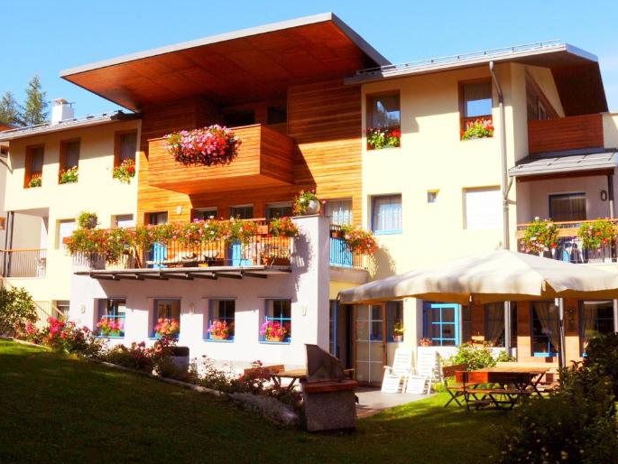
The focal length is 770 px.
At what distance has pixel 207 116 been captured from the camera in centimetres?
2411

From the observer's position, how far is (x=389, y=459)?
9375 mm

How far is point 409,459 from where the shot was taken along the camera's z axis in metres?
9.44

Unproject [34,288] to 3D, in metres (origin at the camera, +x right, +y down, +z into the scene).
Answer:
(-9.28, 1.90, 26.36)

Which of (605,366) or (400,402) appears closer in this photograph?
(605,366)

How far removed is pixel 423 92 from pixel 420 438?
462 inches

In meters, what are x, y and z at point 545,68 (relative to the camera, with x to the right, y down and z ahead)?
(6.86, -4.75, 22.09)

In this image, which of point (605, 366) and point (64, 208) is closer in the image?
point (605, 366)

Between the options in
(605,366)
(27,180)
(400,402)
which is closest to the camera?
(605,366)

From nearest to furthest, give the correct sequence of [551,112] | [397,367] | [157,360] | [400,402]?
[157,360]
[400,402]
[397,367]
[551,112]

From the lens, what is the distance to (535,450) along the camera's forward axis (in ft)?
24.3

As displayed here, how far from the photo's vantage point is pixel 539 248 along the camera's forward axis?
18617 mm

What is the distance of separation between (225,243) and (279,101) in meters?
5.74

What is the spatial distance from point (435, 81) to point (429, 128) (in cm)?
127

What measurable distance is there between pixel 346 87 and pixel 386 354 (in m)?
7.43

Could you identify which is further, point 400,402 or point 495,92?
point 495,92

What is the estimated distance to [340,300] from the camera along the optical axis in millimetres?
12363

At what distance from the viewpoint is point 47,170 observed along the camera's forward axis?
27.5 m

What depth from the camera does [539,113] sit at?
22.3 metres

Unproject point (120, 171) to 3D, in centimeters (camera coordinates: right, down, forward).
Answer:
(-616, -200, 2523)

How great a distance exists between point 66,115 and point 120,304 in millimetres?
9636

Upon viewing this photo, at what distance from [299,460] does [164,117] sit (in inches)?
678

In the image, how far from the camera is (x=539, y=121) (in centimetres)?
2073
